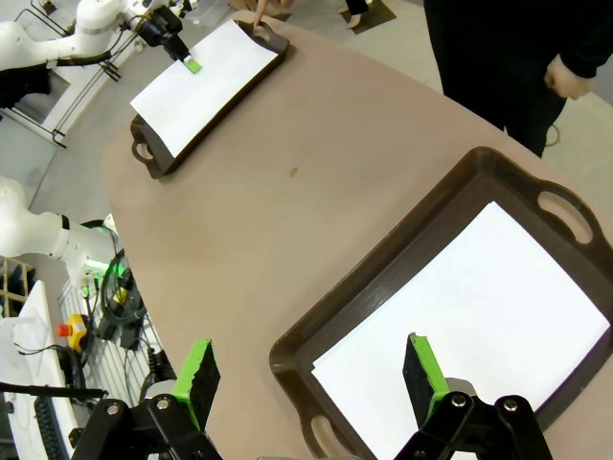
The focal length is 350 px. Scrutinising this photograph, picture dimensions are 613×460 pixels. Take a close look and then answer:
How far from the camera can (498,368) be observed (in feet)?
1.029

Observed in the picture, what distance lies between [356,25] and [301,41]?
1474mm

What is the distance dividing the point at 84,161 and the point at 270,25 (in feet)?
10.679

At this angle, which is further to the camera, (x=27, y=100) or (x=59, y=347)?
(x=27, y=100)

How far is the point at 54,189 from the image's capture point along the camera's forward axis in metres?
3.279

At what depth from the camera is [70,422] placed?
2.356ft

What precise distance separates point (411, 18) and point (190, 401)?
84.95 inches

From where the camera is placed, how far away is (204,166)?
0.626 metres

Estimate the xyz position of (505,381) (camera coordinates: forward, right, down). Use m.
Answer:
(0.305, 0.210, 0.150)

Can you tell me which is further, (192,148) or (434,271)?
(192,148)

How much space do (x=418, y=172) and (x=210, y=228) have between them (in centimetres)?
34.3

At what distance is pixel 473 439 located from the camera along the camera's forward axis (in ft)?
0.270

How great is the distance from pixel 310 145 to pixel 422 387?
1.546ft

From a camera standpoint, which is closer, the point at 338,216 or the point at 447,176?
the point at 447,176

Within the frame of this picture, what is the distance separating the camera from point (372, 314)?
0.399 metres

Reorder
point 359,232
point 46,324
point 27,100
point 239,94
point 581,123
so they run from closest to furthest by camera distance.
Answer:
point 359,232
point 239,94
point 46,324
point 581,123
point 27,100

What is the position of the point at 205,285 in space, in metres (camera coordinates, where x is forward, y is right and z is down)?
(0.533, -0.164, 0.070)

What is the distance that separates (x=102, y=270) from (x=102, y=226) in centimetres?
18.2

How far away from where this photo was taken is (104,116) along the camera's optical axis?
317.0cm

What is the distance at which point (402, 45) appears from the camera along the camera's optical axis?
1613 millimetres

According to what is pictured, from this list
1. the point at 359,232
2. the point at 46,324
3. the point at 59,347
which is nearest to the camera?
the point at 359,232

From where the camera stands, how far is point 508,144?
390 mm

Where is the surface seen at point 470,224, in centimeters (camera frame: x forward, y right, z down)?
(37.9, 19.2, -1.9)
